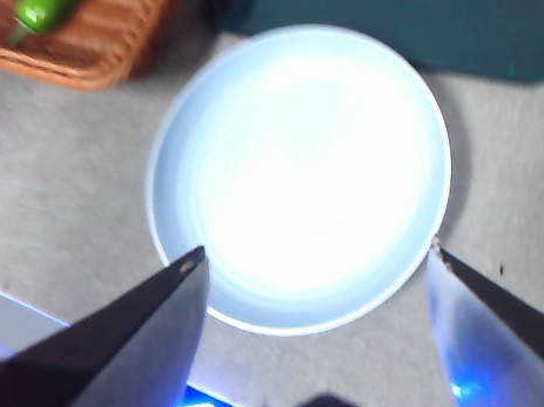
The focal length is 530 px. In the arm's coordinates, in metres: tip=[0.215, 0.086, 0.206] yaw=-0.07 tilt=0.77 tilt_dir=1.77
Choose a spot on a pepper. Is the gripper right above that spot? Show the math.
Pepper: at (46, 4)
Spot straight below the gripper: (397, 317)
Gap right in the picture ≈ -0.258 m
Gap up in the picture ≈ 0.237 m
Picture right, in the arm's axes = (cos(yaw), sin(yaw)) = (cos(-0.07), sin(-0.07)) = (0.998, -0.070)
Picture up, in the arm's axes = (-sin(yaw), cos(yaw)) = (0.070, 0.998)
Move = gap right × picture right + gap up × picture up = -0.258 × (0.998, -0.070) + 0.237 × (0.070, 0.998) = (-0.241, 0.255) m
Target = tip + move = (0.215, 0.086) + (-0.241, 0.255) = (-0.026, 0.341) m
Distance to move = √((-0.241)² + 0.255²) = 0.351 m
Lined up (within 0.02 m)? 0.351 ≥ 0.02, so no
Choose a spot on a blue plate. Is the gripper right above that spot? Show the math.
Blue plate: at (300, 162)
Spot straight below the gripper: (397, 317)
Gap right in the picture ≈ -0.060 m
Gap up in the picture ≈ 0.101 m
Picture right, in the arm's axes = (cos(yaw), sin(yaw)) = (cos(-0.07), sin(-0.07)) = (0.998, -0.070)
Picture up, in the arm's axes = (-sin(yaw), cos(yaw)) = (0.070, 0.998)
Move = gap right × picture right + gap up × picture up = -0.060 × (0.998, -0.070) + 0.101 × (0.070, 0.998) = (-0.053, 0.105) m
Target = tip + move = (0.215, 0.086) + (-0.053, 0.105) = (0.162, 0.191) m
Distance to move = √((-0.053)² + 0.105²) = 0.118 m
Lined up (within 0.02 m)? 0.118 ≥ 0.02, so no
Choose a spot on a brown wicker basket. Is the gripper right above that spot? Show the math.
Brown wicker basket: at (112, 19)
Spot straight below the gripper: (397, 317)
Gap right in the picture ≈ -0.217 m
Gap up in the picture ≈ 0.232 m
Picture right, in the arm's axes = (cos(yaw), sin(yaw)) = (cos(-0.07), sin(-0.07)) = (0.998, -0.070)
Picture up, in the arm's axes = (-sin(yaw), cos(yaw)) = (0.070, 0.998)
Move = gap right × picture right + gap up × picture up = -0.217 × (0.998, -0.070) + 0.232 × (0.070, 0.998) = (-0.200, 0.247) m
Target = tip + move = (0.215, 0.086) + (-0.200, 0.247) = (0.015, 0.333) m
Distance to move = √((-0.200)² + 0.247²) = 0.318 m
Lined up (within 0.02 m)? 0.318 ≥ 0.02, so no
